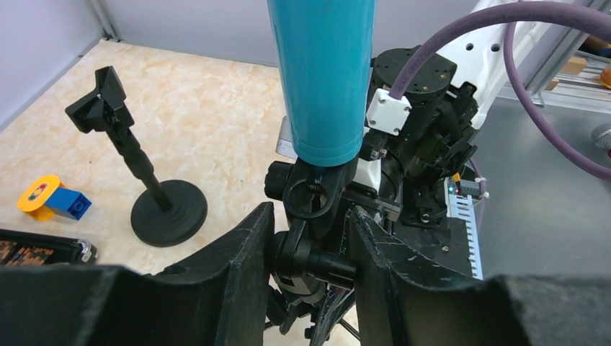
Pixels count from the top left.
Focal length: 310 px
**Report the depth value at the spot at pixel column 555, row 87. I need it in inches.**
27.4 inches.

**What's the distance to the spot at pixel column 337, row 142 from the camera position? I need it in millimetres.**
121 millimetres.

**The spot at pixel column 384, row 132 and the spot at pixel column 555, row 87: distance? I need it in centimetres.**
75.4 centimetres.

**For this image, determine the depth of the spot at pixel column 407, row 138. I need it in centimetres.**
25.4 centimetres.

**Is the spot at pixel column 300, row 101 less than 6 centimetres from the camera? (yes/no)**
No.

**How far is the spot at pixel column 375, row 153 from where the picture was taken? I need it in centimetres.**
17.6 centimetres.

